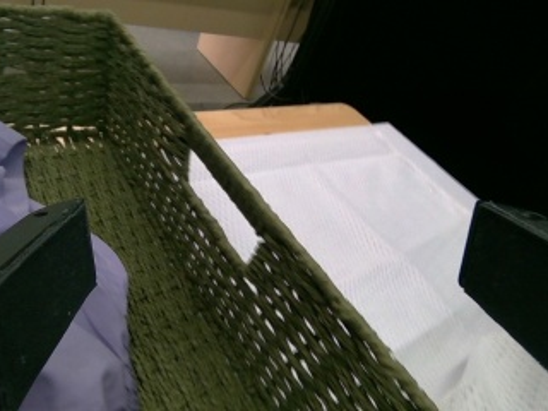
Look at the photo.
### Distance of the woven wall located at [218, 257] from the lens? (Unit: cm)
23.4 centimetres

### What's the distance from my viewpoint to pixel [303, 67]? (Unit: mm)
1550 millimetres

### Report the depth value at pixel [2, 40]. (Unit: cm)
25.9 centimetres

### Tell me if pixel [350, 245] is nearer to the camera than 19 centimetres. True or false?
false

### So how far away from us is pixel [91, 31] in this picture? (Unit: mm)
292 millimetres

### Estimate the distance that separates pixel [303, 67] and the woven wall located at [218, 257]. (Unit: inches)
57.3 inches

